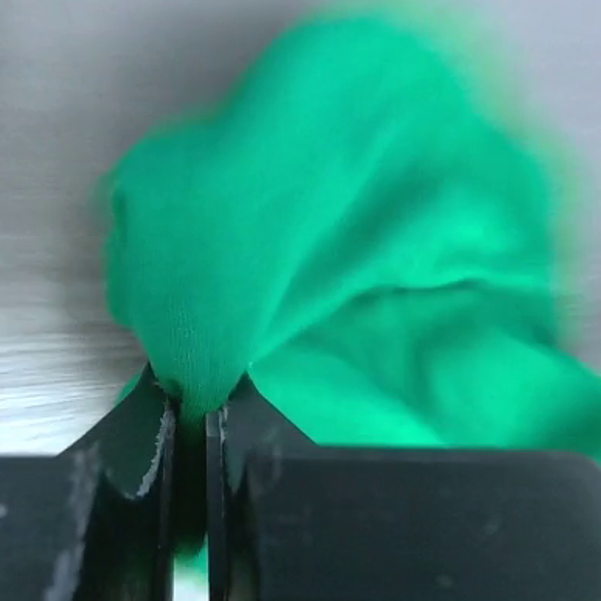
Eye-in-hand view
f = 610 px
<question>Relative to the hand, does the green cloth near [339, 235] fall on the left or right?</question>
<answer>right</answer>
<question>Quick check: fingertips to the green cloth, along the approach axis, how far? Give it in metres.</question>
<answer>about 0.114m</answer>
